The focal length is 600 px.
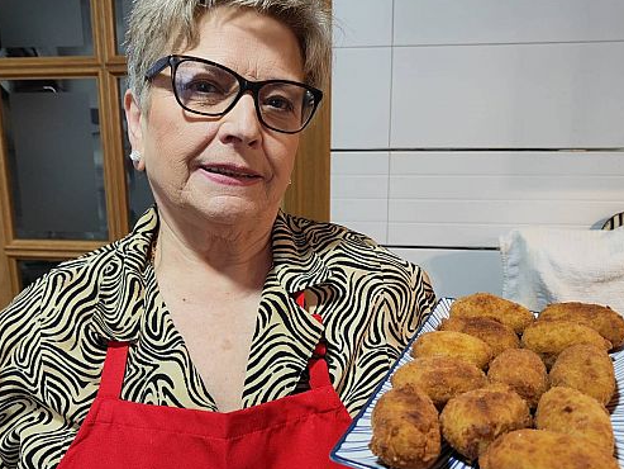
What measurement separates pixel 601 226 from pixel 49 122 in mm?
1452

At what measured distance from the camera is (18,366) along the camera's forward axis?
2.67ft

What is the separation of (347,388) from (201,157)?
0.39 m

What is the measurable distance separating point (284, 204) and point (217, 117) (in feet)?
2.57

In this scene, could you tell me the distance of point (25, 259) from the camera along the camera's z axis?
5.58 ft

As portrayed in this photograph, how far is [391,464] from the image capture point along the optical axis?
0.49 meters

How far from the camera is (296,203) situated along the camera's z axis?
5.06ft

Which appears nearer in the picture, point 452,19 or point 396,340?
point 396,340

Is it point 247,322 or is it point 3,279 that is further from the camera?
point 3,279

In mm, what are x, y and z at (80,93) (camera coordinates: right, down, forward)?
(-628, -383, 1590)

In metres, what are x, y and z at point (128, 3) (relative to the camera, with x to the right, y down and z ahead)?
(-0.48, -0.60, 1.54)

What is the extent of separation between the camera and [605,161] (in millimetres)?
1454

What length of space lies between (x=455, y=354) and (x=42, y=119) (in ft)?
4.58

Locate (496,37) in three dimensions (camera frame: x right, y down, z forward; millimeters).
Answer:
(423, -452, 1415)

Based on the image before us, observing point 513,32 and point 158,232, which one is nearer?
point 158,232

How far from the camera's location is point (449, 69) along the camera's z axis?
1.44m

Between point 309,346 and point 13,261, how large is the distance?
3.99ft

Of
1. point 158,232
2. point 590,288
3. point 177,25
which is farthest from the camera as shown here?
point 590,288

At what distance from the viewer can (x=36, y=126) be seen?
1623 mm

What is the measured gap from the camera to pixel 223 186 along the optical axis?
0.81 meters

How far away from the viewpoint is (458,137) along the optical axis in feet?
4.83

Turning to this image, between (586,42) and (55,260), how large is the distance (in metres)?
1.49

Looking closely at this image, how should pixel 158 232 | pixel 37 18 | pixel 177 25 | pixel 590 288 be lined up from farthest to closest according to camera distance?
pixel 37 18 → pixel 590 288 → pixel 158 232 → pixel 177 25
